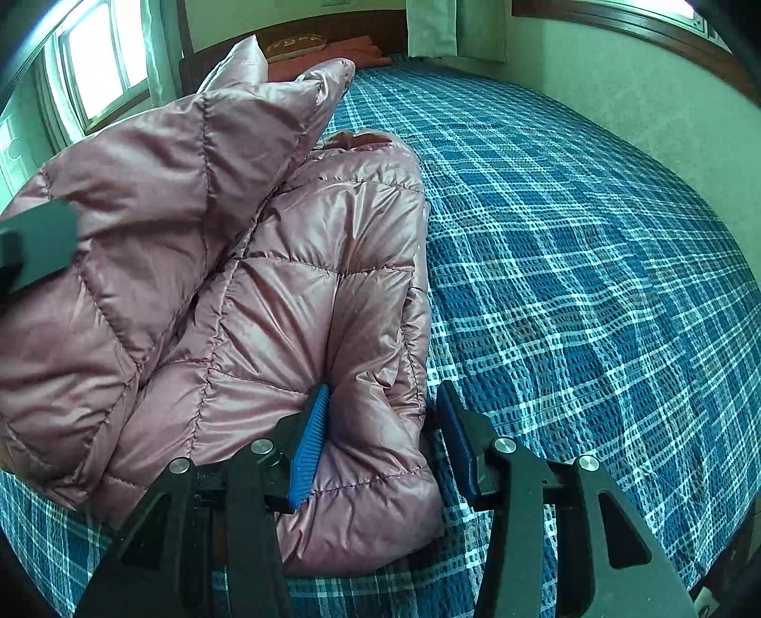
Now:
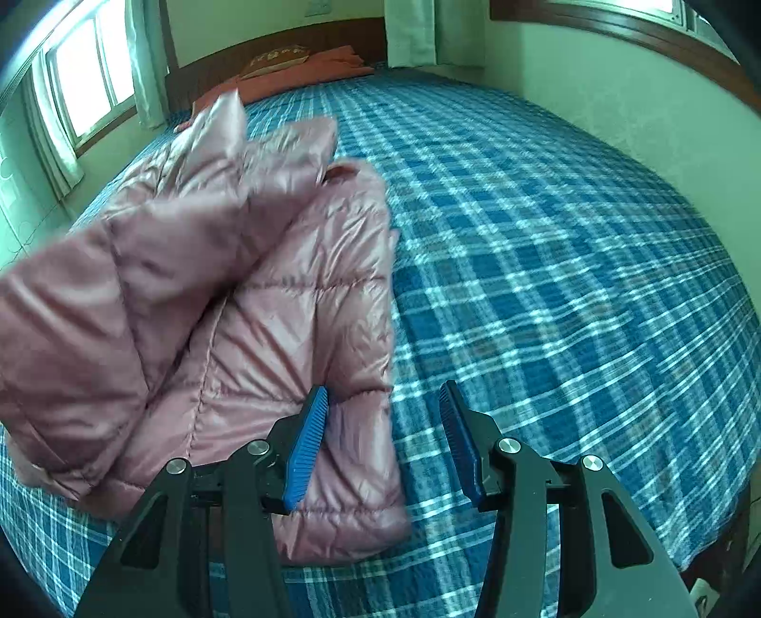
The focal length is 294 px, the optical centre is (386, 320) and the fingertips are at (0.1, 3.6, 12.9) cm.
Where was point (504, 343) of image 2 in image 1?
[546, 326]
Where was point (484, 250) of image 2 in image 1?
[519, 229]
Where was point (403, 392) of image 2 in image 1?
[438, 376]
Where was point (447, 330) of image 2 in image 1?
[485, 308]
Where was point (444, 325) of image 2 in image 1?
[482, 303]
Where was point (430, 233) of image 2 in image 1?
[462, 208]
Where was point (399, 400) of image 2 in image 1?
[434, 385]
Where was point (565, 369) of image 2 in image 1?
[607, 357]
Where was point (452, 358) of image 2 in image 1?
[492, 338]
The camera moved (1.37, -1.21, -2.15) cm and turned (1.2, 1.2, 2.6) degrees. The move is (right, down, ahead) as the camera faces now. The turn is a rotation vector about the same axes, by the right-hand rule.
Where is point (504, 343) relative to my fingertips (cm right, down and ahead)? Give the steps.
In image 1: (546, 326)
Lens distortion: too large to triangulate
Depth by eye ≈ 16.9 cm
Right of the camera ≈ 7.2 cm
Down from the camera ≈ 1.5 cm
Offset = (right, down, depth) - fingertips = (7.2, 1.5, 16.9) - (0.1, 3.6, 12.9) = (7.1, -2.1, 4.0) cm
Would the fingertips close on that exact spot? no
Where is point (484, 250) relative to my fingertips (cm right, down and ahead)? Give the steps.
In image 1: (519, 229)
Lens distortion: too large to triangulate
Depth by eye ≈ 21.9 cm
Right of the camera ≈ 7.7 cm
Down from the camera ≈ -5.5 cm
Offset = (right, down, depth) - fingertips = (7.7, -5.5, 21.9) - (0.1, 3.6, 12.9) = (7.6, -9.1, 9.0) cm
Would the fingertips close on that exact spot? no
